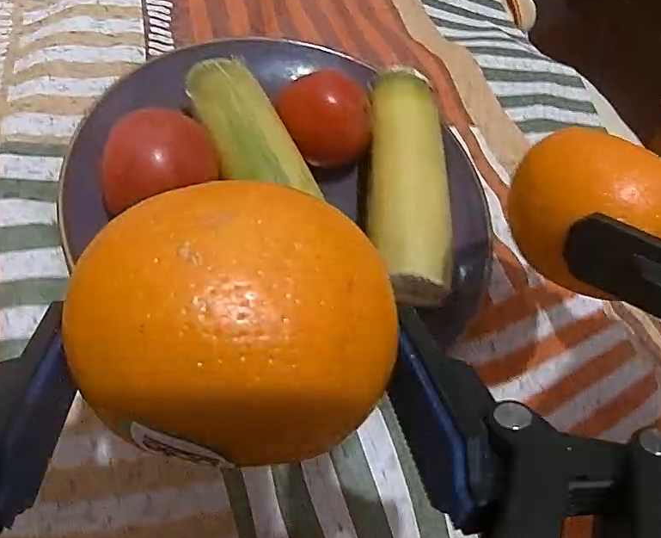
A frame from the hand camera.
The surface at (x=363, y=222) is at a depth of 247 millimetres.
The surface at (x=574, y=222) lies at a distance from the surface at (x=363, y=222) of about 121 millimetres.
The photo places the surface at (x=93, y=312) at a depth of 81 millimetres.
Straight-line distance, the surface at (x=290, y=114) to the surface at (x=39, y=442): 183 millimetres.
The surface at (x=574, y=222) has a depth from the camera of 139 millimetres.
